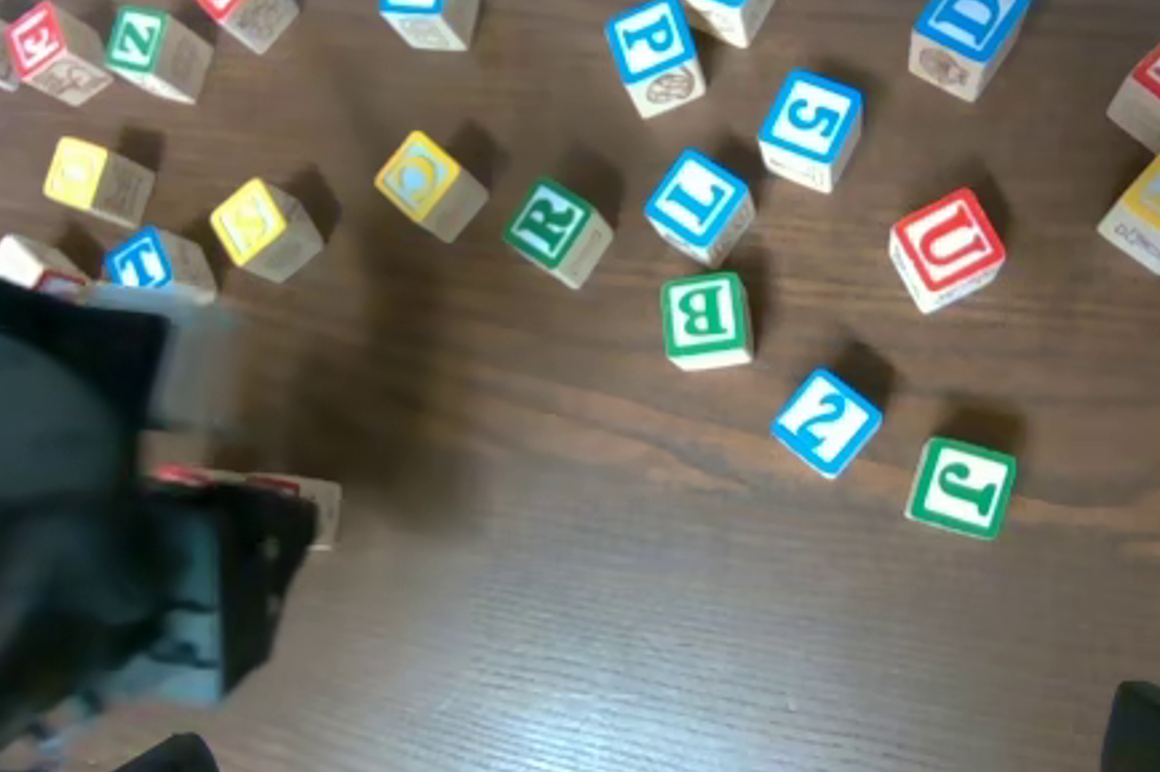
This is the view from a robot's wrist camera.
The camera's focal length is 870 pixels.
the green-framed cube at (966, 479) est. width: 3cm.
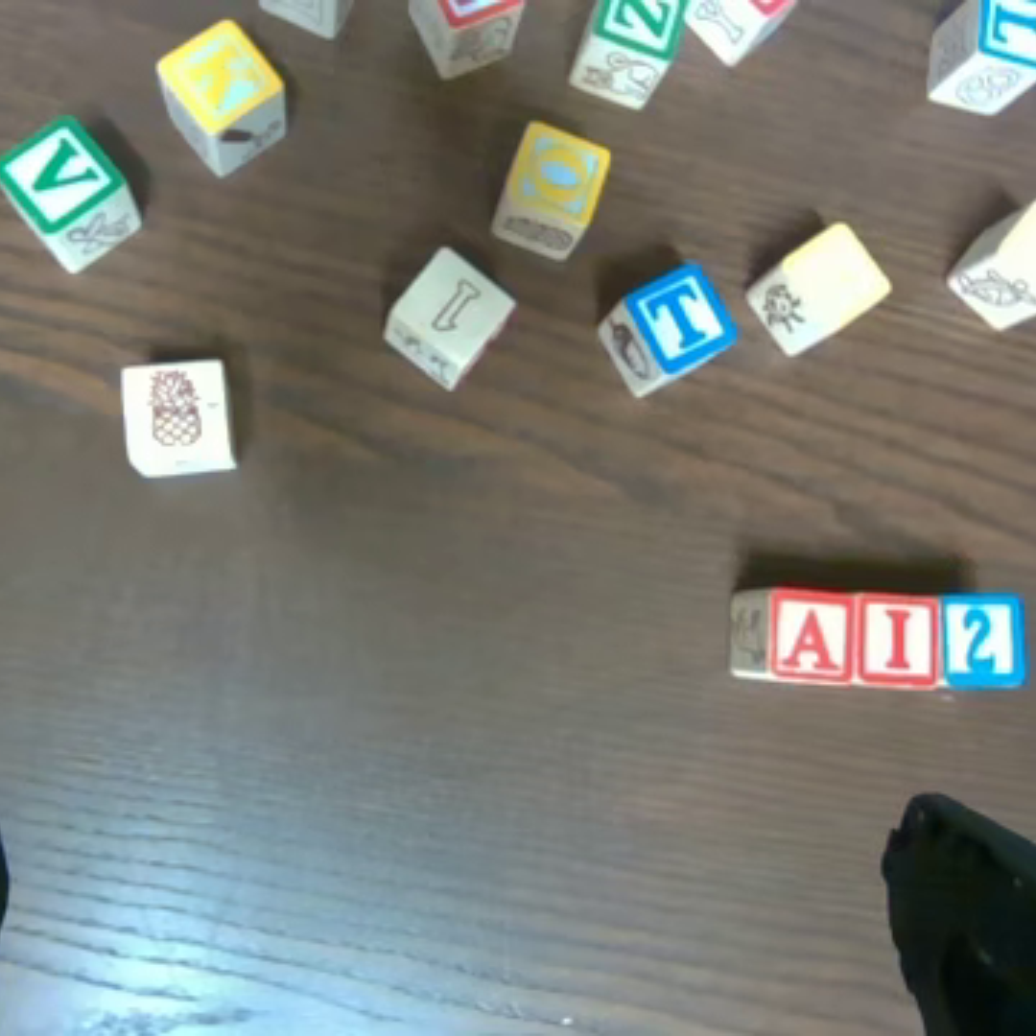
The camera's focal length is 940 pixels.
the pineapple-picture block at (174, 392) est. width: 3cm.
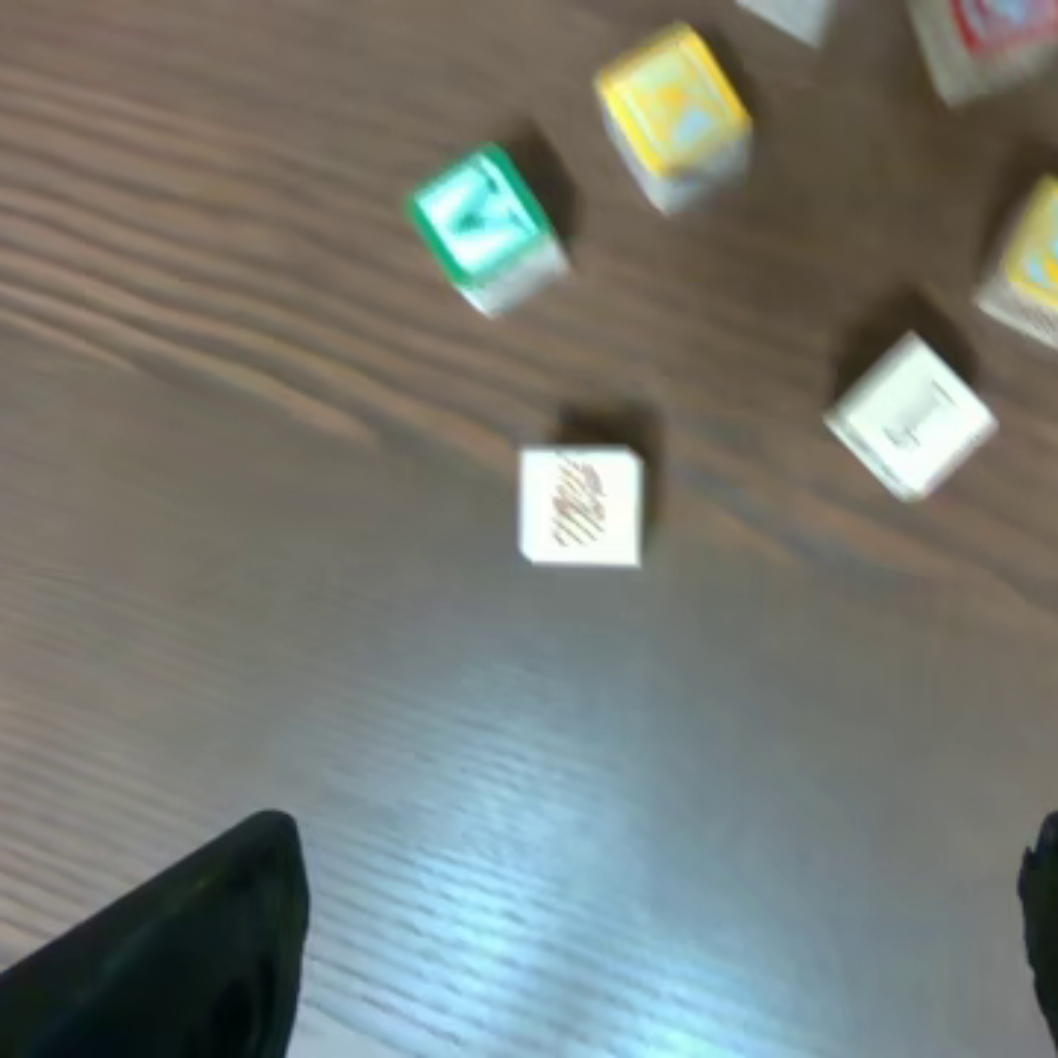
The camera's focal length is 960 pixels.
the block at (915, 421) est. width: 3cm.
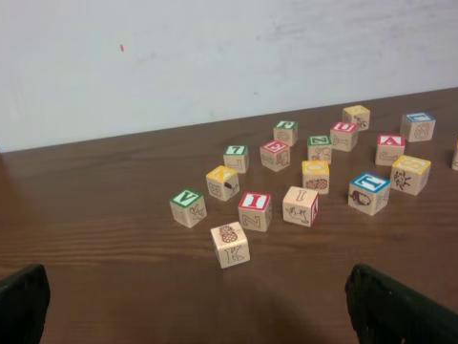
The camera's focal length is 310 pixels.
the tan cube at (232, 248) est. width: 3cm.
